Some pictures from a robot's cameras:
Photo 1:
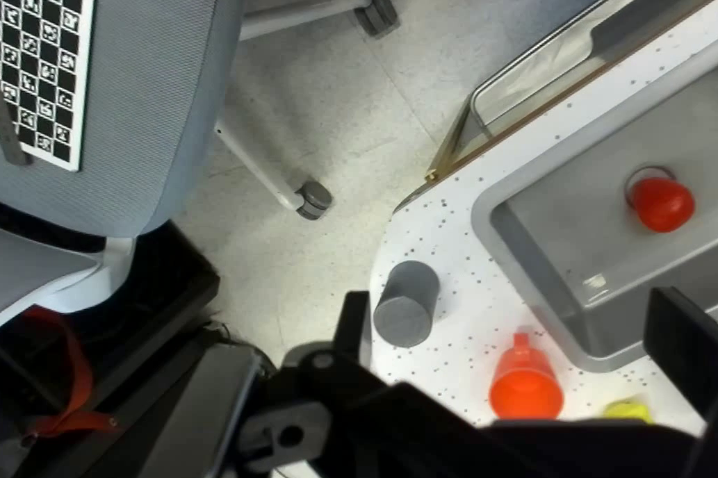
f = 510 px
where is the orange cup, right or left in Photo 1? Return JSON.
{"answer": "right"}
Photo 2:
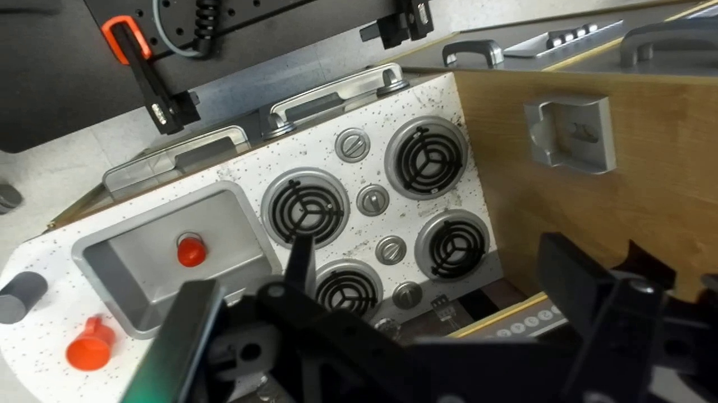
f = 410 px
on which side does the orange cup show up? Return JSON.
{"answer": "left"}
